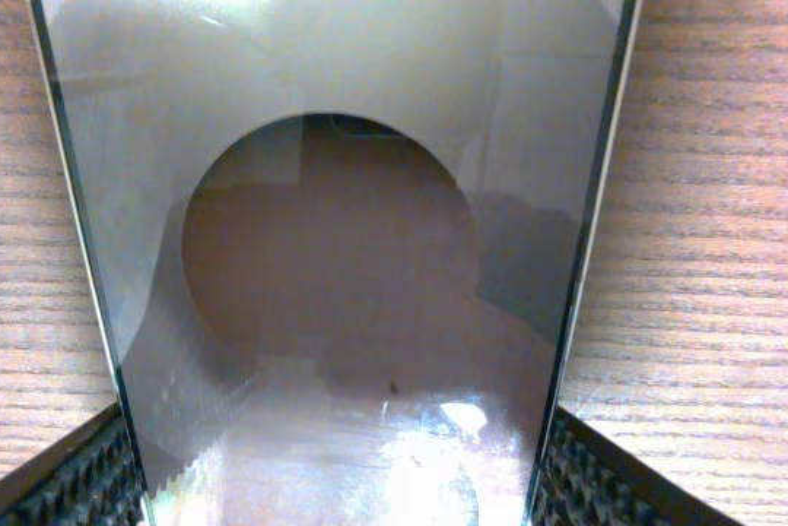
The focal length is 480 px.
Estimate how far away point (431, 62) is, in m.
0.07
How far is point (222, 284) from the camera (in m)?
0.08
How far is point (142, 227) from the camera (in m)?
0.07
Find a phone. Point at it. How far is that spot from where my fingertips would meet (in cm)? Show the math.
Where the fingertips would meet: at (343, 431), depth ~ 9.5 cm
Phone: at (336, 155), depth ~ 7.1 cm
Ahead = object depth - fingertip depth = 7.1 - 9.5 = -2.4 cm
Right of the fingertips ~ -0.1 cm
Down from the fingertips ~ -5.0 cm
Straight-line distance = sqrt(ahead**2 + right**2 + down**2) = sqrt((-2.4)**2 + (-0.1)**2 + (-5.0)**2) = 5.5 cm
